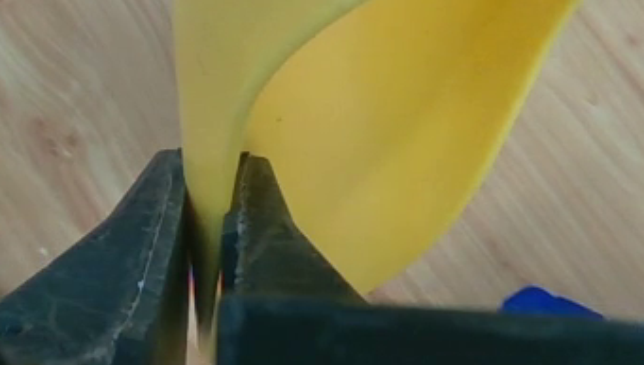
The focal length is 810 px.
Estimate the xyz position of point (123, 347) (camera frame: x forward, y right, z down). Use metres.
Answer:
(0.066, -0.016, 0.013)

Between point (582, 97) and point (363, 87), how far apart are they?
39.7 cm

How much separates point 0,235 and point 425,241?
299mm

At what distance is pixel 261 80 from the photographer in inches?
3.81

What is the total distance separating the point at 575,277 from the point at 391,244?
1.153 feet

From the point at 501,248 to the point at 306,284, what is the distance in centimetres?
40.5

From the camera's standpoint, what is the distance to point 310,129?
0.154 m

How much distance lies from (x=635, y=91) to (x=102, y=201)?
1.097 ft

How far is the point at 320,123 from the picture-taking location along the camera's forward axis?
154mm

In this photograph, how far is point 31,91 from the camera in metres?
0.417

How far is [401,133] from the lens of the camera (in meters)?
0.154

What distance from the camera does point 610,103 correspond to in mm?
520

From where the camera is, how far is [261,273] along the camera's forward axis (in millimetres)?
92

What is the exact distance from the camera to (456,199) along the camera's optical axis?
157 millimetres

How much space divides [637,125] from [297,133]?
41.9 centimetres

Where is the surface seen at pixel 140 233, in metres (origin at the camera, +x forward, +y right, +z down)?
(0.105, -0.024, 0.006)

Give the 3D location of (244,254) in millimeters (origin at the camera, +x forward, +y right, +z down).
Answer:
(98, -9, 8)

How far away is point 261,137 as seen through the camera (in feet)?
0.496
